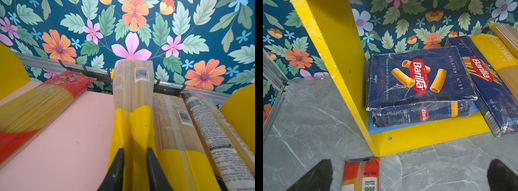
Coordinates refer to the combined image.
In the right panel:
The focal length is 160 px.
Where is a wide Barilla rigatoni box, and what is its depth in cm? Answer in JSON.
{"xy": [419, 81], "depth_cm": 31.3}
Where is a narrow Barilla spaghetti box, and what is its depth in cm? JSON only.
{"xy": [489, 86], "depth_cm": 32.7}
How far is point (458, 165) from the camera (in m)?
0.409
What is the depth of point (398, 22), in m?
0.546
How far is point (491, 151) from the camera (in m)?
0.427
